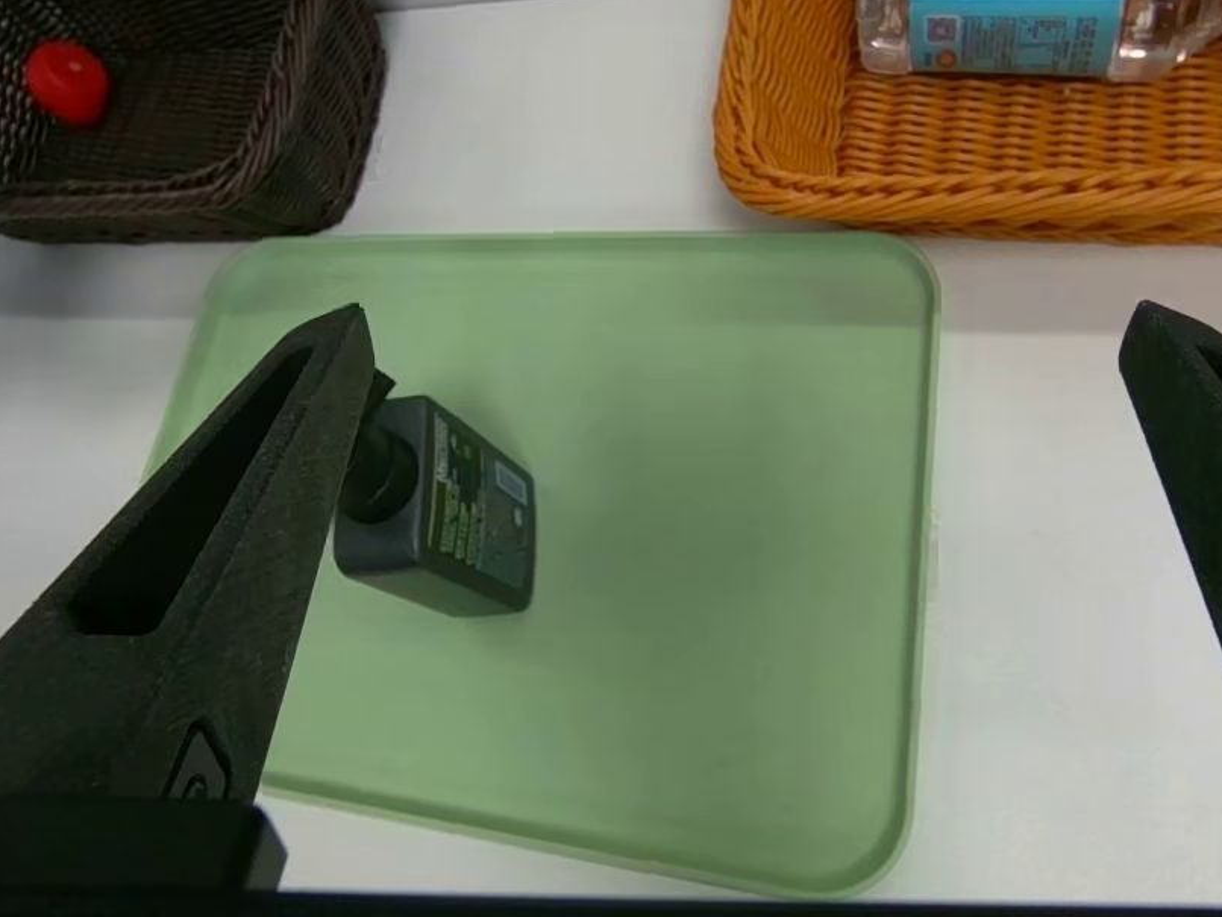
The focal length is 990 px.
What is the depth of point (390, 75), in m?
0.581
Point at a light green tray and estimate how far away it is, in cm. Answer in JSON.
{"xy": [654, 725], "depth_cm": 39.0}
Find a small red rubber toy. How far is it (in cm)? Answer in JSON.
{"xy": [67, 81], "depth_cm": 58.6}
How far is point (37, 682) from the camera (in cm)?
6.8
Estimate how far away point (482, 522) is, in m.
0.381
